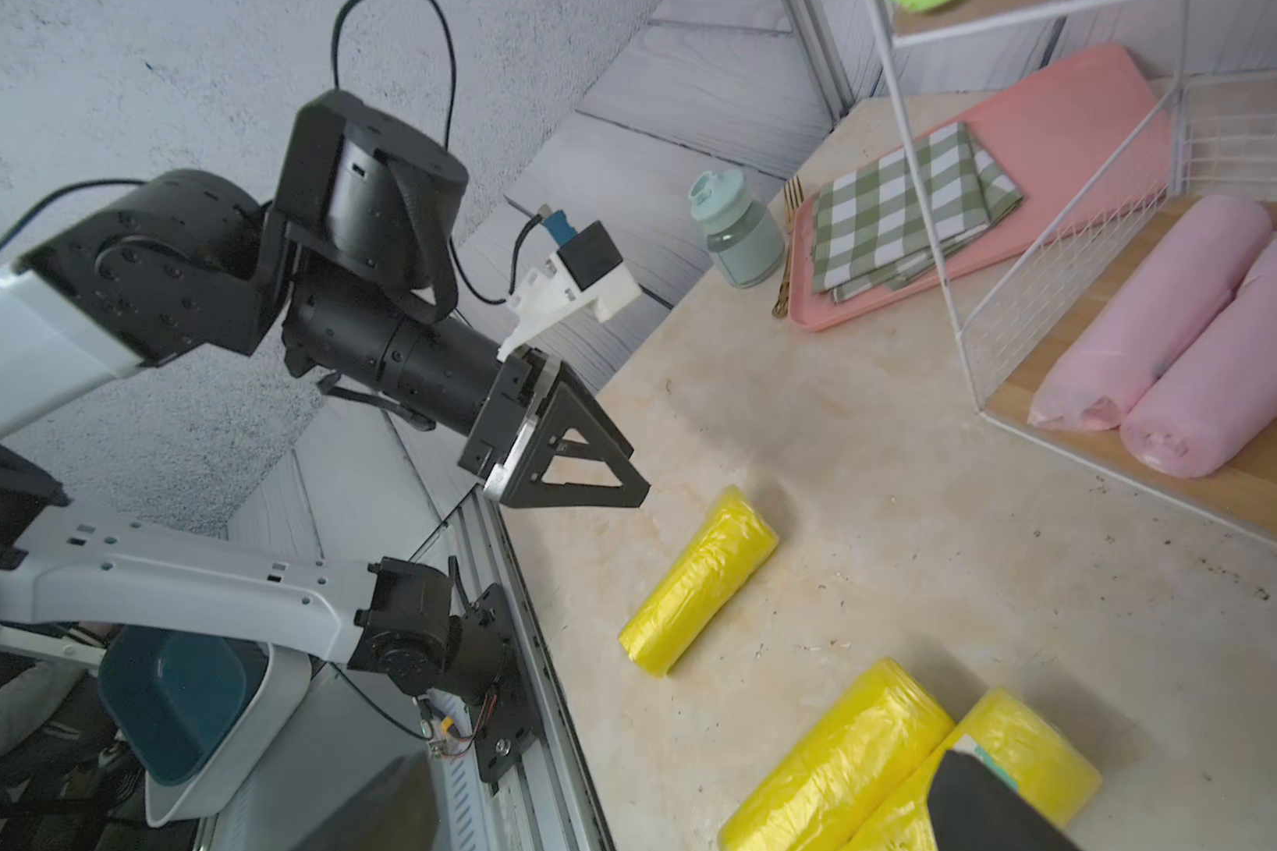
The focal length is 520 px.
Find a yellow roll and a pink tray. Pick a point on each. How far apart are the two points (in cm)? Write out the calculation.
Yellow roll: pixel (735, 540), depth ≈ 38.5 cm
Pink tray: pixel (1052, 124), depth ≈ 45.4 cm
Offset across the image ≈ 43.2 cm
Depth offset = 45.4 - 38.5 = 6.9 cm
Straight-line distance = √(offset across the image² + depth offset²) = √(43.2² + 6.9²) = 43.7 cm
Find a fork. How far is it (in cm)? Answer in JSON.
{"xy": [792, 186], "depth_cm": 64.3}
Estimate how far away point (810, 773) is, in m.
0.273
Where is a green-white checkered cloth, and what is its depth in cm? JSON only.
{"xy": [870, 248], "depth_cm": 49.8}
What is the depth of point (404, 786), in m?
0.084
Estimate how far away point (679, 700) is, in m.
0.396
